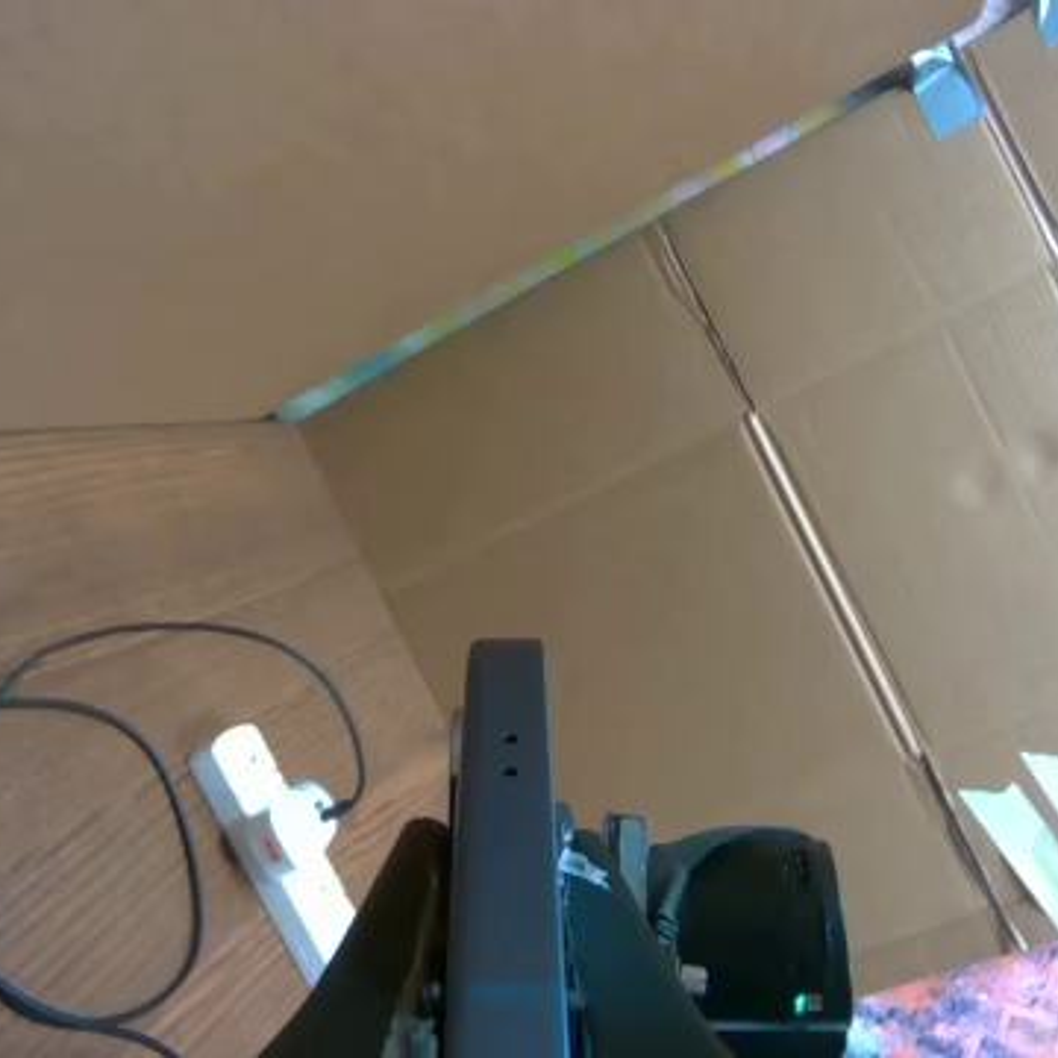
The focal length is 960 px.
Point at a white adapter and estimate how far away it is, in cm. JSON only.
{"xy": [277, 833], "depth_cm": 65.2}
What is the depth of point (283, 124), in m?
0.464
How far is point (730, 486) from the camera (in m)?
0.958
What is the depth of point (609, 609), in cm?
100.3
